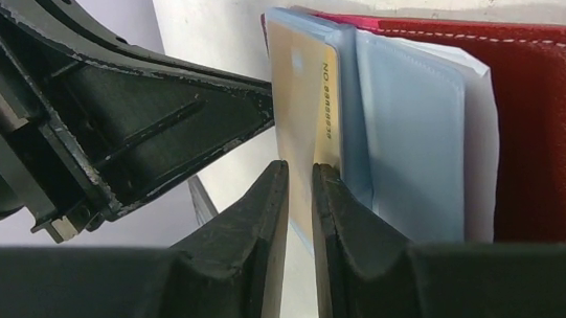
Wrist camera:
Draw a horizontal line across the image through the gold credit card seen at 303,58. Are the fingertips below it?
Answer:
Yes.
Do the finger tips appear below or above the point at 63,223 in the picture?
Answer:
In the picture, the finger tips are above the point at 63,223.
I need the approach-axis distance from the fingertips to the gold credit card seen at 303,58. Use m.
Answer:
I'd say 0.027 m.
